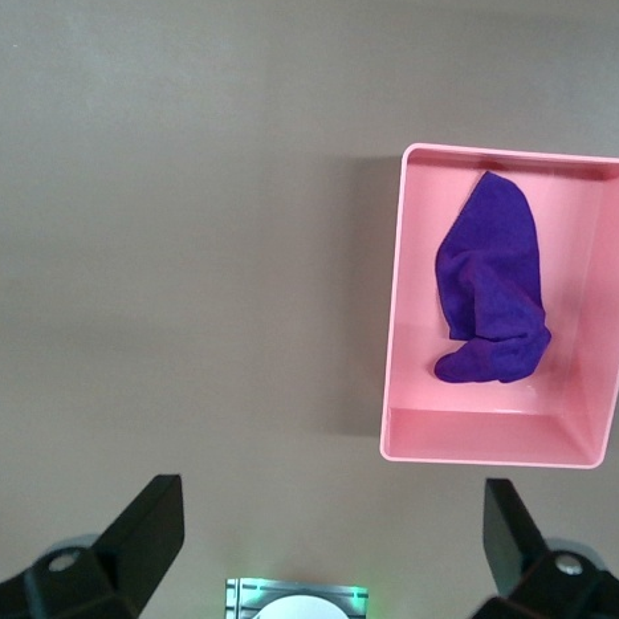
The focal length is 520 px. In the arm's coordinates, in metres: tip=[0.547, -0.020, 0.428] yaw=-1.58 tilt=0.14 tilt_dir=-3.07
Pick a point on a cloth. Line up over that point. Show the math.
Cloth: pixel (492, 280)
Where the gripper would land: (355, 261)
Offset right in the picture ≈ 0.147 m
Offset up in the picture ≈ -0.016 m
Picture right, in the arm's axes = (cos(yaw), sin(yaw)) = (cos(-1.58), sin(-1.58)) = (-0.009, -1.000)
Picture up, in the arm's axes = (-sin(yaw), cos(yaw)) = (1.000, -0.009)
Move = offset right × picture right + offset up × picture up = 0.147 × (-0.009, -1.000) + (-0.016) × (1.000, -0.009) = (-0.017, -0.147) m
Goal = tip + move = (0.547, -0.020) + (-0.017, -0.147) = (0.530, -0.167) m
Length of the move = √((-0.017)² + (-0.147)²) = 0.148 m
Lined up already (within 0.02 m)? 0.148 ≥ 0.02, so no
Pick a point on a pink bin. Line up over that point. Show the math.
Pink bin: pixel (489, 453)
Where the gripper would land: (355, 261)
Offset right in the picture ≈ 0.143 m
Offset up in the picture ≈ -0.200 m
Picture right, in the arm's axes = (cos(yaw), sin(yaw)) = (cos(-1.58), sin(-1.58)) = (-0.009, -1.000)
Picture up, in the arm's axes = (-sin(yaw), cos(yaw)) = (1.000, -0.009)
Move = offset right × picture right + offset up × picture up = 0.143 × (-0.009, -1.000) + (-0.200) × (1.000, -0.009) = (-0.201, -0.141) m
Goal = tip + move = (0.547, -0.020) + (-0.201, -0.141) = (0.346, -0.161) m
Length of the move = √((-0.201)² + (-0.141)²) = 0.246 m
Lined up already (within 0.02 m)? 0.246 ≥ 0.02, so no
